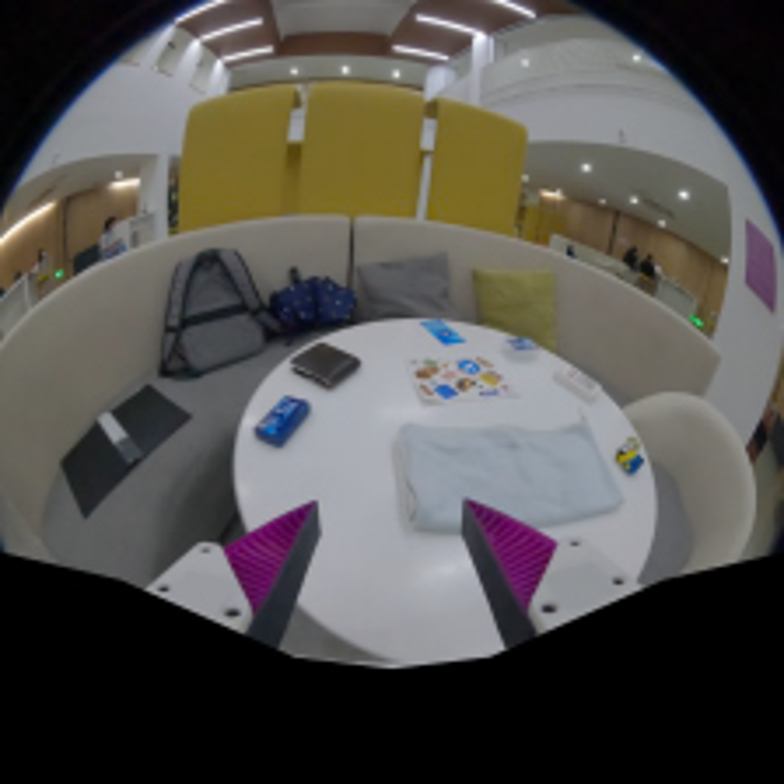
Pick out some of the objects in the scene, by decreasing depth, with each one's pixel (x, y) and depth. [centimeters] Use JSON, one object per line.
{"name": "yellow-green pillow", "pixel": [516, 302], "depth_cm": 126.8}
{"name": "gray pillow", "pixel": [404, 288], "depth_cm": 123.6}
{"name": "gray backpack", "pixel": [215, 316], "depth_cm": 95.9}
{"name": "blue card", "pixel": [435, 327], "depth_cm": 81.2}
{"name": "white box", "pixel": [572, 379], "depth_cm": 64.1}
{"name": "sticker sheet", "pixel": [435, 379], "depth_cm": 62.0}
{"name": "dark brown wallet", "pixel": [327, 365], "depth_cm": 58.1}
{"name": "blue packet", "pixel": [288, 414], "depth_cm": 46.6}
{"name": "light blue towel", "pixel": [537, 477], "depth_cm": 41.7}

